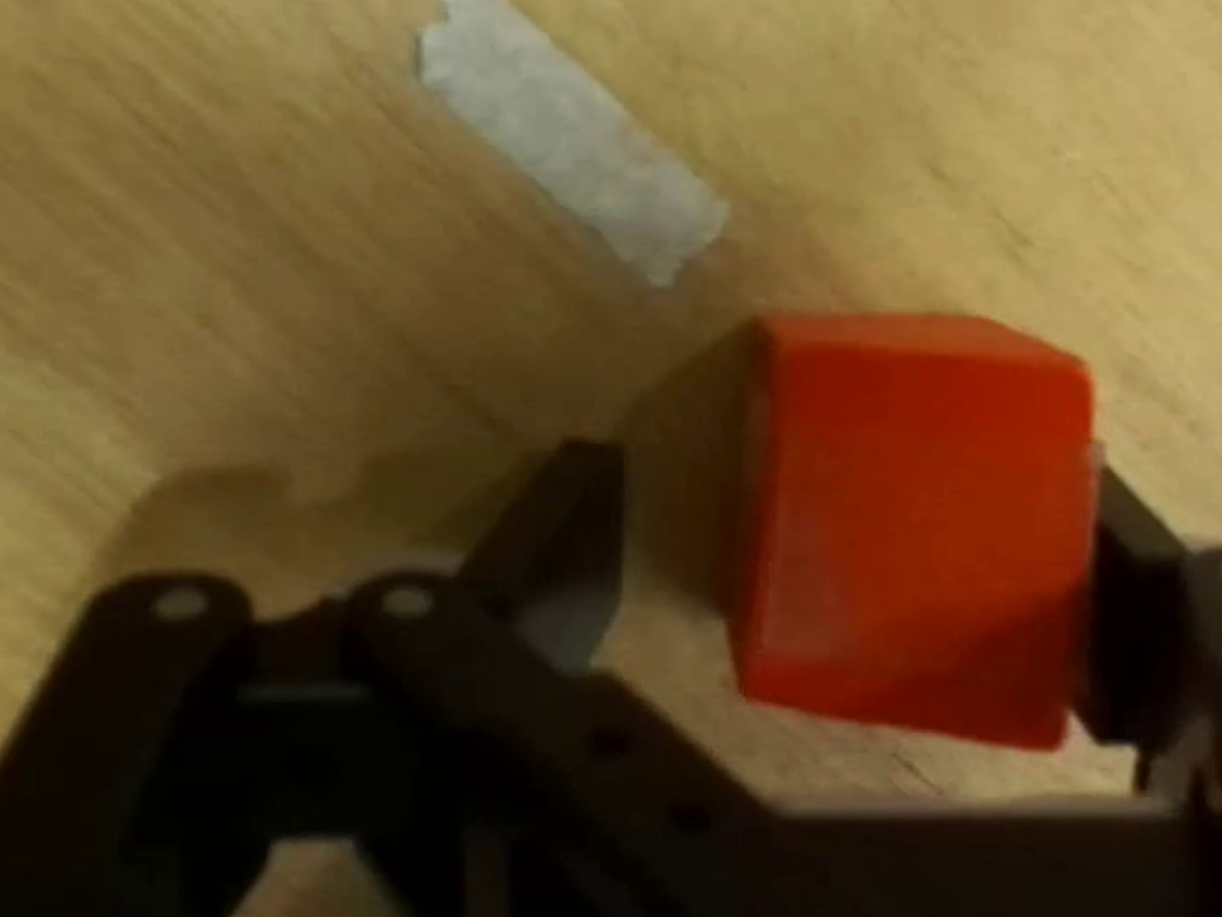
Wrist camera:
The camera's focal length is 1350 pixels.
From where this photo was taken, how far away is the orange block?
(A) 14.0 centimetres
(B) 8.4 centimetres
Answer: (A) 14.0 centimetres
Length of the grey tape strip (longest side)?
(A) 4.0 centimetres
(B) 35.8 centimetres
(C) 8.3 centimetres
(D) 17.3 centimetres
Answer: (A) 4.0 centimetres
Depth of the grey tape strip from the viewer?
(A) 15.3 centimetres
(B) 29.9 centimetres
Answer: (A) 15.3 centimetres
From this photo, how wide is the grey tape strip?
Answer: 1.4 centimetres
